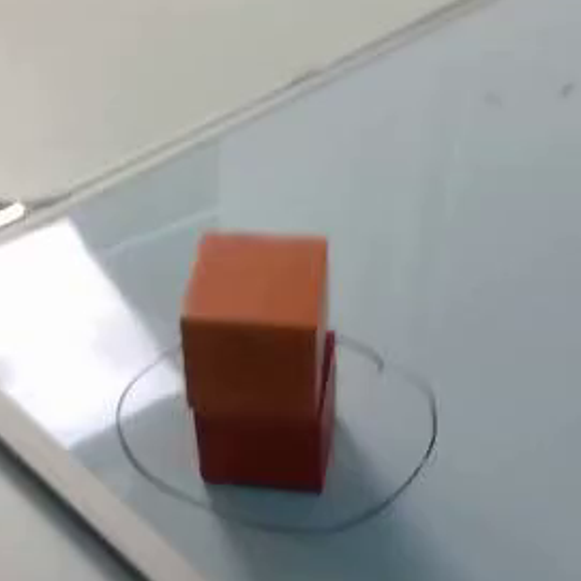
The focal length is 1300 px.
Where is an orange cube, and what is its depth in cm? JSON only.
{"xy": [256, 322], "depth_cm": 45.4}
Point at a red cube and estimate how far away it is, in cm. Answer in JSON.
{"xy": [266, 447], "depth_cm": 50.4}
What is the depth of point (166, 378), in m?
0.580
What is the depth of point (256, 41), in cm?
79.8
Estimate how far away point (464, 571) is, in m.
0.498
